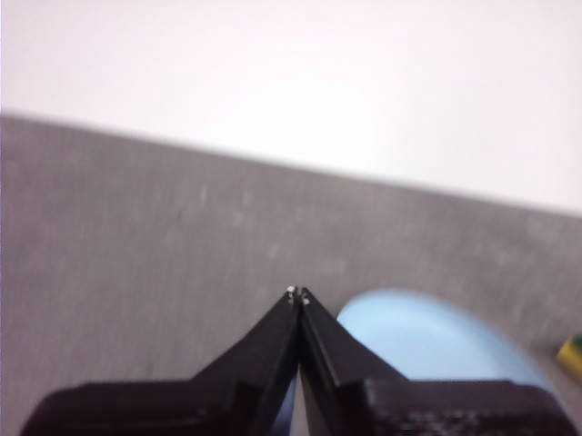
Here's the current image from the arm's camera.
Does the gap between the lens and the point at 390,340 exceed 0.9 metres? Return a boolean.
False

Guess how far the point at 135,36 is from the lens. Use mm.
661 millimetres.

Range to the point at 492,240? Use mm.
703 millimetres.

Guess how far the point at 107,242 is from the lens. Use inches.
16.9 inches.

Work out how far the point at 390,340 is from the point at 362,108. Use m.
0.493 metres.

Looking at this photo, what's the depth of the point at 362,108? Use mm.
765 millimetres.

